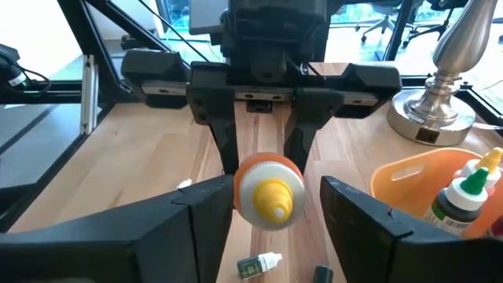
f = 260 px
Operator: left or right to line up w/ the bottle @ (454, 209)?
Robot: It's right for the bottle @ (454, 209).
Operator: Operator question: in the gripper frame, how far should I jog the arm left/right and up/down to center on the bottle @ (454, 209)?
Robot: Move the gripper 173 millimeters right and 84 millimeters down.
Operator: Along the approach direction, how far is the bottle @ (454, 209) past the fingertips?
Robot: Close to 102 millimeters.
